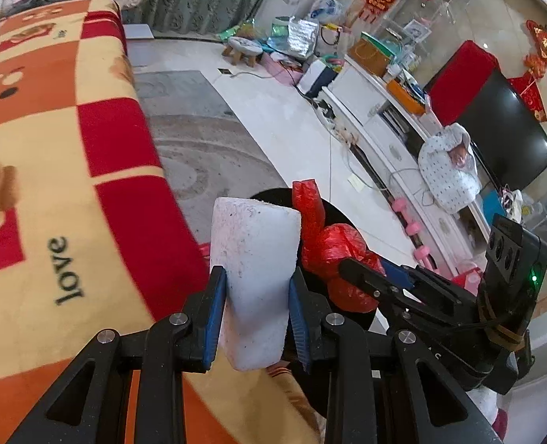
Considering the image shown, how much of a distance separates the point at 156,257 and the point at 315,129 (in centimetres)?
144.0

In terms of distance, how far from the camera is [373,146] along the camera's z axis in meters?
1.41

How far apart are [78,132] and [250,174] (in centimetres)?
79.2

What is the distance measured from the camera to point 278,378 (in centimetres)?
35.3

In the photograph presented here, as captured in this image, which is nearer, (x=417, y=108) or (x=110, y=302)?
(x=110, y=302)

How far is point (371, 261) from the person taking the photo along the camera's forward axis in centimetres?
18.5

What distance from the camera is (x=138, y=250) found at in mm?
164

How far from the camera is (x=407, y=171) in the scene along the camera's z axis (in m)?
1.29

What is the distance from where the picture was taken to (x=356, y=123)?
57.15 inches

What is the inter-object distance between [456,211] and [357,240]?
1322mm

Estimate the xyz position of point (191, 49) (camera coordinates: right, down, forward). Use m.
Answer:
(-0.577, -1.267, 1.370)

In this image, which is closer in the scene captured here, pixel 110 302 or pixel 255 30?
pixel 110 302

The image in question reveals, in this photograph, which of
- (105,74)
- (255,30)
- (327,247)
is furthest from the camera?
(255,30)

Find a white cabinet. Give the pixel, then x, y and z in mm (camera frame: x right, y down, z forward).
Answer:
(384,132), at (706, -552, 1337)

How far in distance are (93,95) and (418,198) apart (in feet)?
5.03

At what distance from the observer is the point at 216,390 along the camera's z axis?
0.452 feet

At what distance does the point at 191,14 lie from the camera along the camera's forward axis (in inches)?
53.53

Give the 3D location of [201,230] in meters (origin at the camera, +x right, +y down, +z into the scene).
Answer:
(-0.223, 0.027, 0.737)
